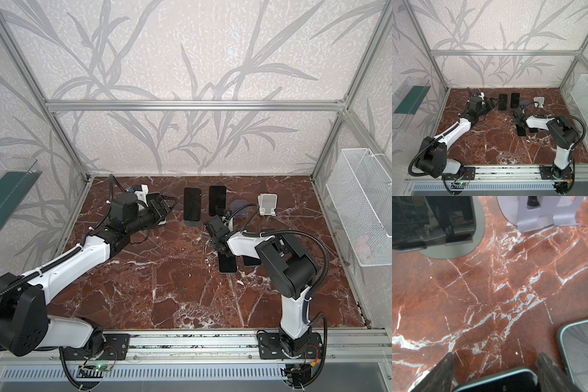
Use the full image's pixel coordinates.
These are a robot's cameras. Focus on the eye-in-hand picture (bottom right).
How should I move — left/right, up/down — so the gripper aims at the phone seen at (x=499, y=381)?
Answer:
Right by 5 millimetres / down by 10 millimetres.
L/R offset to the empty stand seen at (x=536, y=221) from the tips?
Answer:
Right by 44 millimetres.
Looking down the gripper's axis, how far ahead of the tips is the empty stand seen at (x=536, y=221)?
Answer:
65 millimetres.
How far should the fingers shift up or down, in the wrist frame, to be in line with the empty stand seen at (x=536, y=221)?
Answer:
Up by 99 millimetres.
